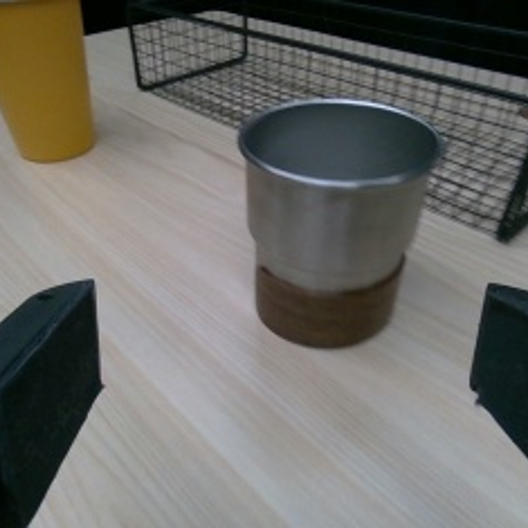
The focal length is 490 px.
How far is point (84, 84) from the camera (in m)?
0.355
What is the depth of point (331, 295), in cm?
19.7
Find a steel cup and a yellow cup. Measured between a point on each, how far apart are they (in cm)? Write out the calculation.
Steel cup: pixel (338, 212), depth ≈ 16.9 cm
Yellow cup: pixel (32, 73), depth ≈ 31.9 cm
Offset in the image plane ≈ 20.2 cm
Depth offset = 31.9 − 16.9 = 15.0 cm
Distance = √(offset in the image plane² + depth offset²) = √(20.2² + 15.0²) = 25.2 cm
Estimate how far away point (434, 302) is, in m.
0.237
